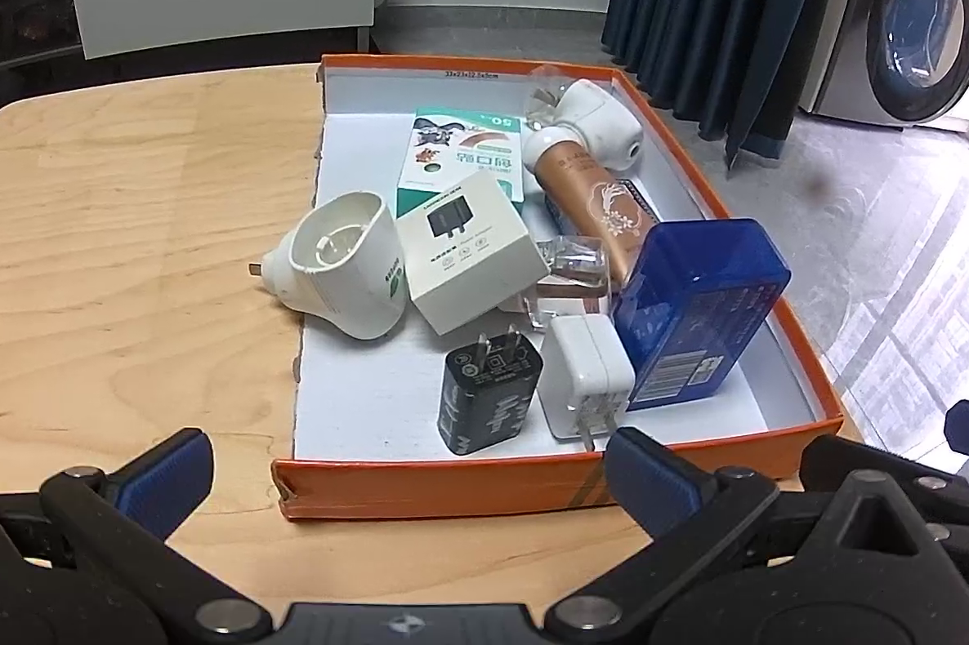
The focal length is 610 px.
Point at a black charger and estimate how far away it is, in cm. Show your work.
Position in the image: (488, 391)
Edge pixels: (441, 389), (531, 398)
Apparent size = sqrt((531 - 441)^2 + (398 - 389)^2) = 90 px
Real size ≈ 3.5 cm
Depth = focal length * real size / apparent size = 610 * 3.5 / 90 = 23.7 cm
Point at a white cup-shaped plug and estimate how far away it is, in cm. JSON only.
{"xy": [345, 269], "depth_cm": 24.4}
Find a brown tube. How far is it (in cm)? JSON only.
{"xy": [590, 203], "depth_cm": 30.5}
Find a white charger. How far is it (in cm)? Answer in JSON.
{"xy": [586, 383], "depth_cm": 22.4}
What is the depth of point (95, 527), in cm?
7.6
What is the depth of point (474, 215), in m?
0.279
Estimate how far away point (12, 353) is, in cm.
27.0
